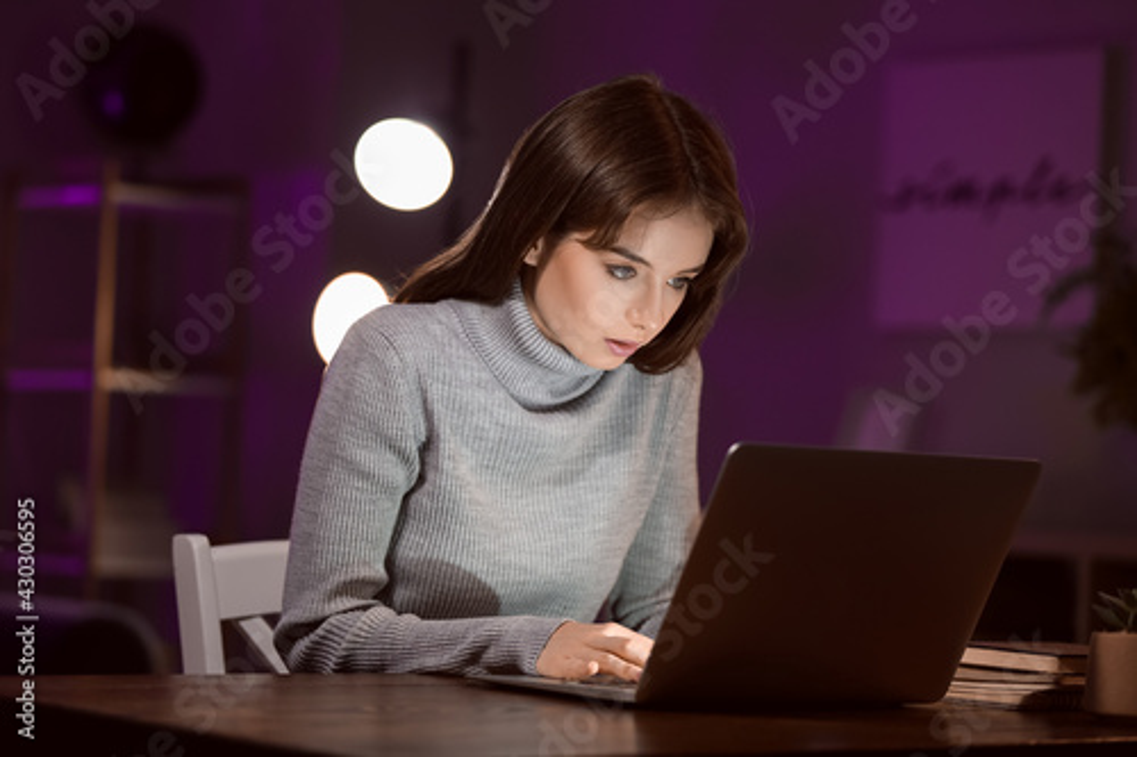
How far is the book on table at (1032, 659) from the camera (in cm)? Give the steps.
Endpoints: (961, 657), (1087, 659)
True span ≈ 10.9 cm
Apparent span = √((1087 − 961)² + (659 − 657)²) = 126 px
Focal length ≈ 2710 px
Depth = focal length × true span ÷ apparent span = 2710 × 10.9 ÷ 126 = 234.4 cm
